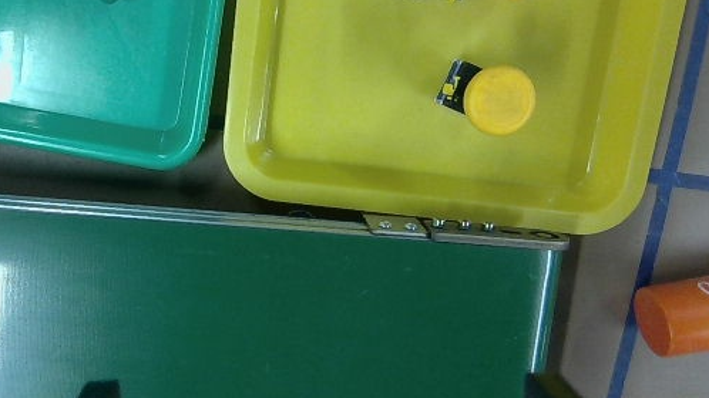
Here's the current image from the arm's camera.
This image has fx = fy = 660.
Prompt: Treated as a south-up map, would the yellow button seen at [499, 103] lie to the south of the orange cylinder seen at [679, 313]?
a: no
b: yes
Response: b

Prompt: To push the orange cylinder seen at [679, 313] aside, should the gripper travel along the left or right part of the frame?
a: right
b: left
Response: a

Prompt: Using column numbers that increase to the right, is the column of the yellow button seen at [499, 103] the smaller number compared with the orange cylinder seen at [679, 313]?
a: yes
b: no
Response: a

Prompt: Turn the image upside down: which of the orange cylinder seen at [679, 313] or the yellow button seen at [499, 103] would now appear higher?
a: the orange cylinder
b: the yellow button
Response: a

